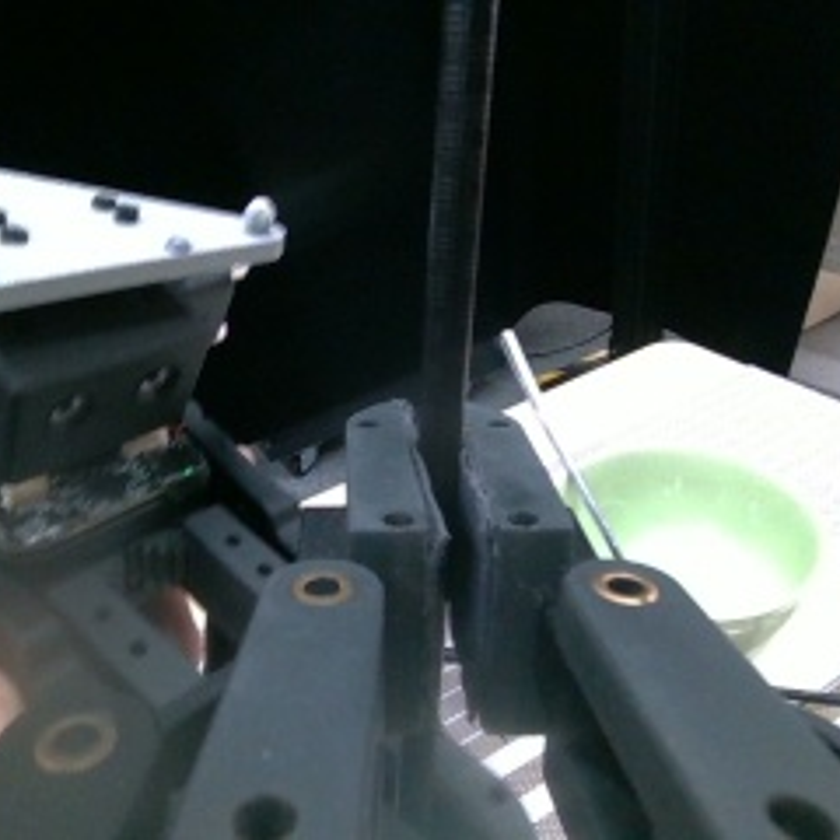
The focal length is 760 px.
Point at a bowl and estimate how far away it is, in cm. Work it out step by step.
Position in the image: (708, 523)
Edge pixels: (623, 456), (797, 596)
Size in the image = √((797 - 623)² + (596 - 456)²) = 223 px
True size ≈ 10.2 cm
Depth = focal length · true size / size in the image = 760 · 10.2 / 223 = 34.8 cm
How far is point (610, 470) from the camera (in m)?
0.393
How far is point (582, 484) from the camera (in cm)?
38.0
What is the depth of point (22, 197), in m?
0.138
